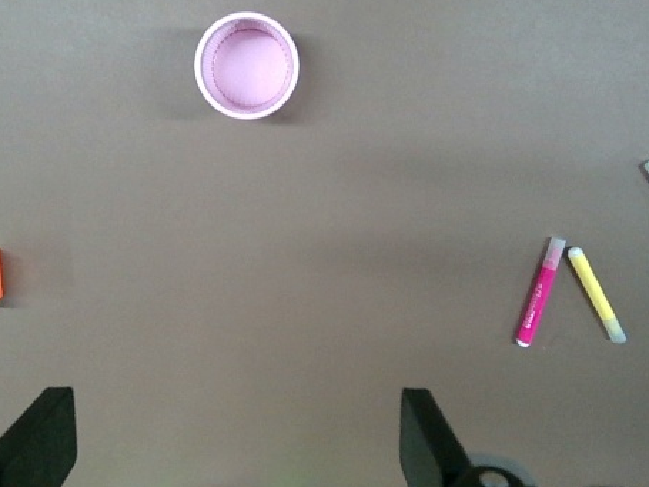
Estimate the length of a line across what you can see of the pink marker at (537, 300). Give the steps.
Actual size ≈ 13.0 cm
Edge pixels: (522, 344), (560, 238)
Size in the image = sqrt((560 - 522)^2 + (344 - 238)^2) = 113 px
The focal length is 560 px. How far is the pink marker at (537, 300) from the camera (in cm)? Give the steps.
Depth = focal length * actual size / size in the image = 560 * 13.0 / 113 = 64.4 cm
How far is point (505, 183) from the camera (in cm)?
60.1
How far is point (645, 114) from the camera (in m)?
0.583
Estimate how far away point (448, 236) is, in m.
0.615
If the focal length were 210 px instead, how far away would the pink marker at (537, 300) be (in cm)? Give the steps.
Depth = focal length * actual size / size in the image = 210 * 13.0 / 113 = 24.2 cm
